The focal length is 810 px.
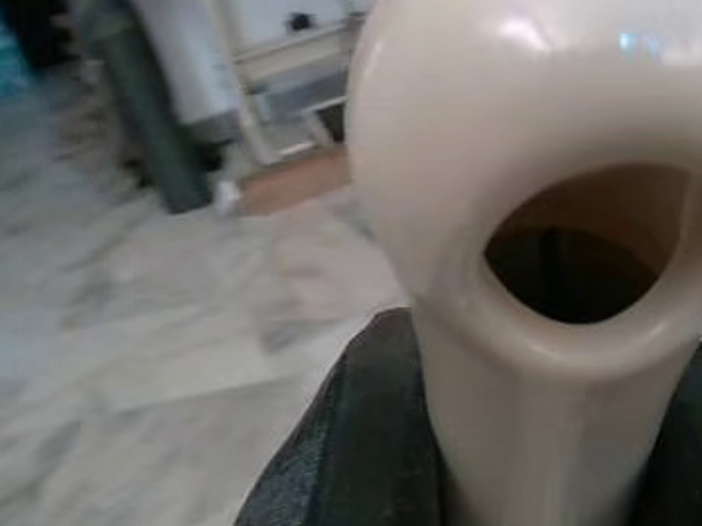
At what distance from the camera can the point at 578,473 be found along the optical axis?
0.065 metres

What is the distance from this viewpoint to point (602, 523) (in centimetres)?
7.3

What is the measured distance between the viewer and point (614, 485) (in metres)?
0.069

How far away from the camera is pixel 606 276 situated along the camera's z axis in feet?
0.198

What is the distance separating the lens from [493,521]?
7.2cm

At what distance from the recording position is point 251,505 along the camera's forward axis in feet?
0.251

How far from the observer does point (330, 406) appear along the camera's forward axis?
0.078 metres

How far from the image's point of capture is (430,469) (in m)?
0.069
